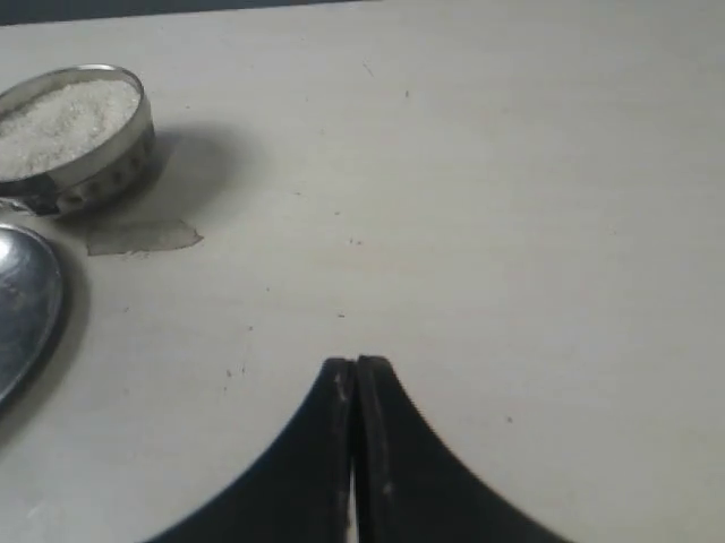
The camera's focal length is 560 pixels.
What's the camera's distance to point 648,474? About 10.2in
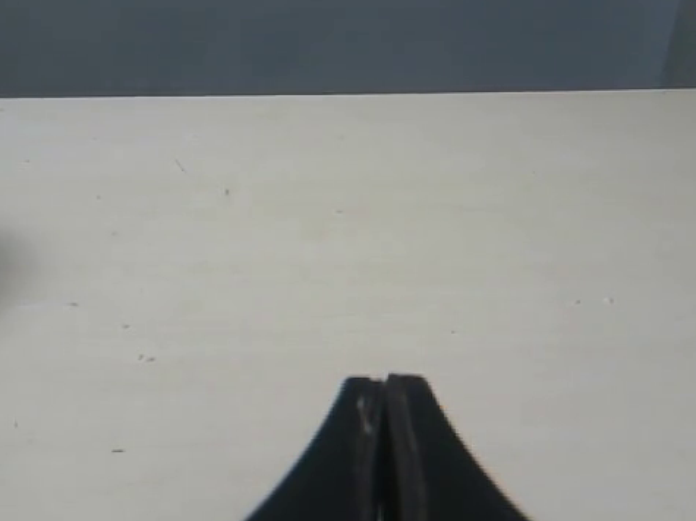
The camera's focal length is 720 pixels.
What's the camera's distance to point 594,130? About 23.9in
